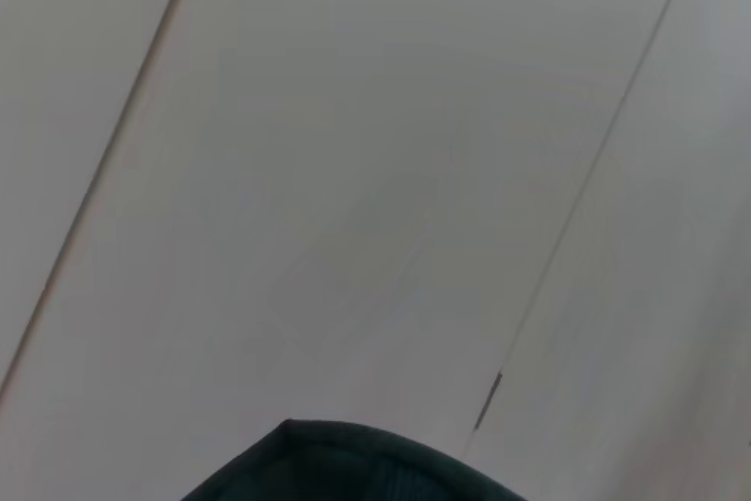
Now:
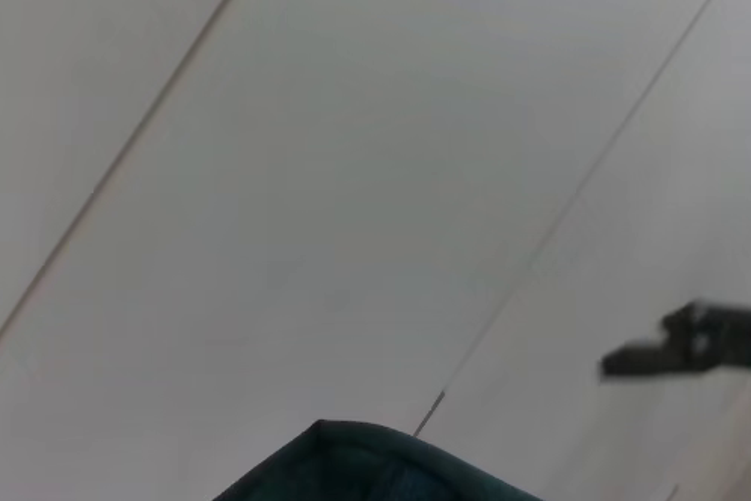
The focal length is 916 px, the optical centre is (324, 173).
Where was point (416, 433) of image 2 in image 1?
[480, 423]
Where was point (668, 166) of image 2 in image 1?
[700, 91]
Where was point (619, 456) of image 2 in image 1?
[698, 400]
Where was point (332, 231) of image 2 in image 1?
[345, 231]
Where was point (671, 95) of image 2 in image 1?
[691, 14]
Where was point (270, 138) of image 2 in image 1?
[254, 143]
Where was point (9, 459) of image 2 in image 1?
out of view
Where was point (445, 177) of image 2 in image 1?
[459, 148]
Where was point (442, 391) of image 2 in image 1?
[499, 373]
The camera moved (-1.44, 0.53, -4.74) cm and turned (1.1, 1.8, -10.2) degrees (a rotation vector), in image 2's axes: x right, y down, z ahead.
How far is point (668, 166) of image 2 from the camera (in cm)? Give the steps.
Same point in image 1: (700, 91)
Lens distortion: small
Without the rotation = (700, 91) rotated by (-1.1, -1.8, 10.2) degrees = (674, 174)
Disparity in y = 174 - 166 = 8 px, too small to triangulate
Depth ≈ 76.3 cm
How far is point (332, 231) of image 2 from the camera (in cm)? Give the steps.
Same point in image 1: (345, 231)
Lens distortion: small
Without the rotation = (345, 231) rotated by (-1.1, -1.8, 10.2) degrees = (304, 249)
Disparity in x = 304 - 332 = -28 px
Pixels from centre = 304 - 324 = -20 px
Depth = (focal length * move right - pixels from centre * move ahead) / disparity = (916 * (-1.44) - (-20) * (-4.74)) / (-28) = (-1319.04 - 94.8) / (-28) = -1413.84 / (-28) = 50.5 cm
